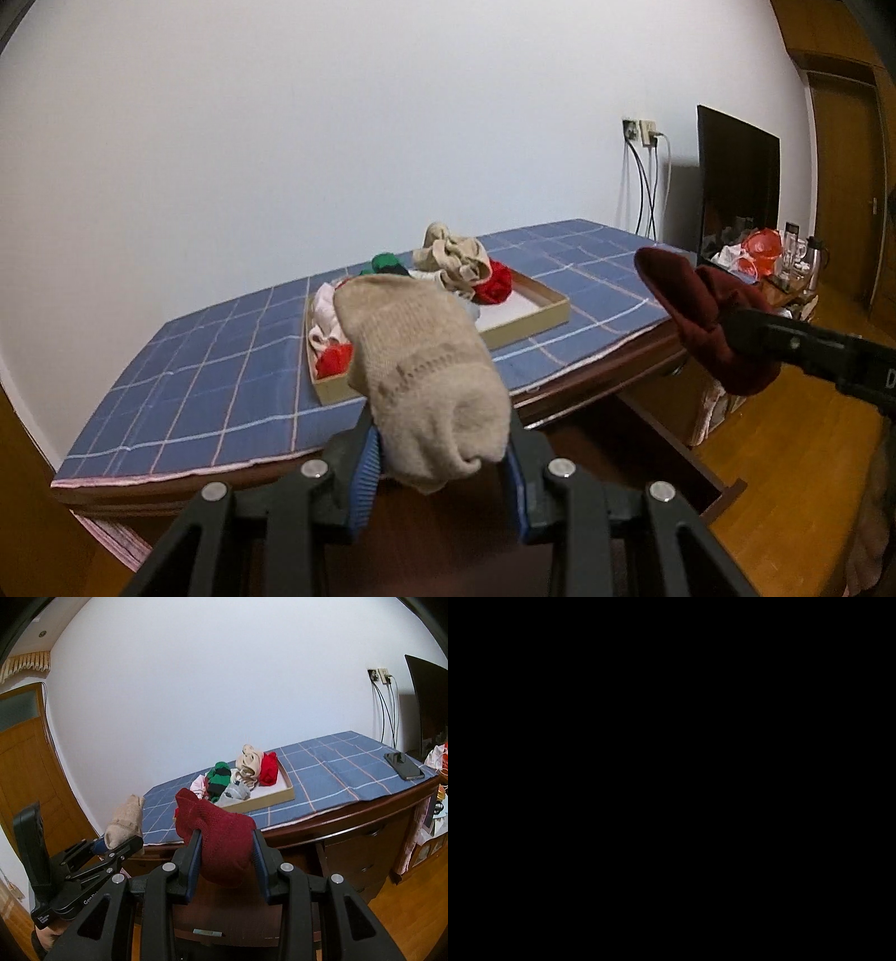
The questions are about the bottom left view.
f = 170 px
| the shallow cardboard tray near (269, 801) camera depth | 375 mm |
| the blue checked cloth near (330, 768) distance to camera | 422 mm |
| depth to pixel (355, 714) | 667 mm |
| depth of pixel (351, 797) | 274 mm |
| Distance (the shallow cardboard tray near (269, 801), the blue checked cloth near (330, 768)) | 222 mm |
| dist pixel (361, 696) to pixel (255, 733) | 661 mm |
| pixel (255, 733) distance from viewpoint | 764 mm |
